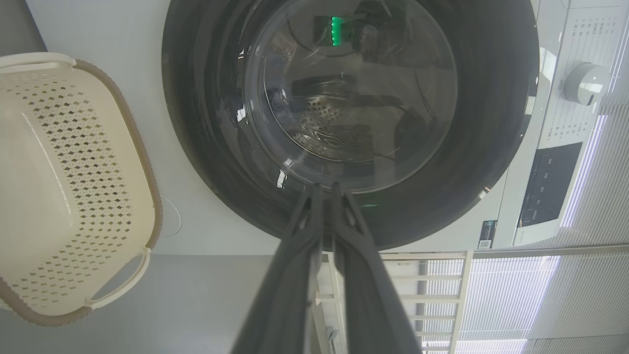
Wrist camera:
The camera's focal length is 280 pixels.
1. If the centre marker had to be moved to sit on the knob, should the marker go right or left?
Right.
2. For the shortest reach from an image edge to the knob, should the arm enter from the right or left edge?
Right.
